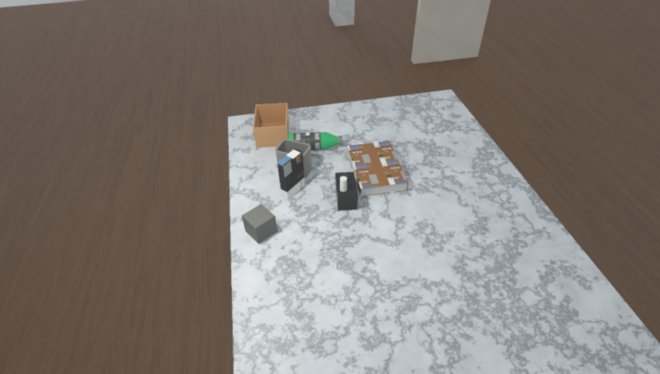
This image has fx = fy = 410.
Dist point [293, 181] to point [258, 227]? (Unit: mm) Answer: 190 mm.
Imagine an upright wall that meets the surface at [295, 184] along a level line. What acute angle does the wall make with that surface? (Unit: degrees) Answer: 0 deg.
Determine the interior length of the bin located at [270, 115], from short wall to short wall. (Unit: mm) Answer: 131 mm.
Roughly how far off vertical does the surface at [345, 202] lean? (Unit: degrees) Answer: 0 deg.
